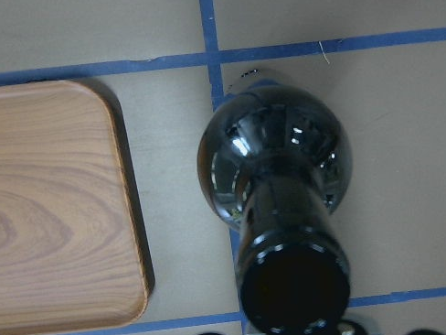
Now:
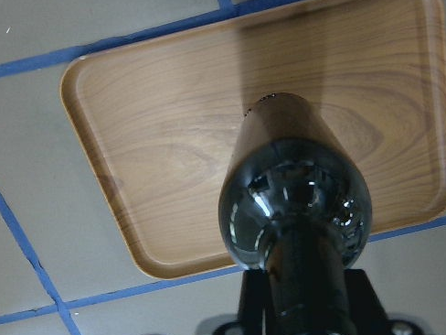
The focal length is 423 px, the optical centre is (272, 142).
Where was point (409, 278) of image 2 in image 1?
out of view
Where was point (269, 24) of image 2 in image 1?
out of view
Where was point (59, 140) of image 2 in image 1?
out of view
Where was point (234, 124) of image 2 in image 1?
out of view
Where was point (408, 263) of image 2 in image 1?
out of view
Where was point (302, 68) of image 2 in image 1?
out of view
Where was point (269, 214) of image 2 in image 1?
moved
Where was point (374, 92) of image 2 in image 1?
[58, 187]
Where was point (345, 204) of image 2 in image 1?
out of view
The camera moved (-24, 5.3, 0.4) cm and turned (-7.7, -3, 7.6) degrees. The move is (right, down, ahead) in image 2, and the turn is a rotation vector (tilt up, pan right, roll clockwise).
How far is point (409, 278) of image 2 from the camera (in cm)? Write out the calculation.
Match in image 1: out of view, so can't triangulate
Depth by eye ≈ 44.3 cm
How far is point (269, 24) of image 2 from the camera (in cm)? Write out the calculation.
Match in image 1: out of view, so can't triangulate
Depth by eye ≈ 33.0 cm
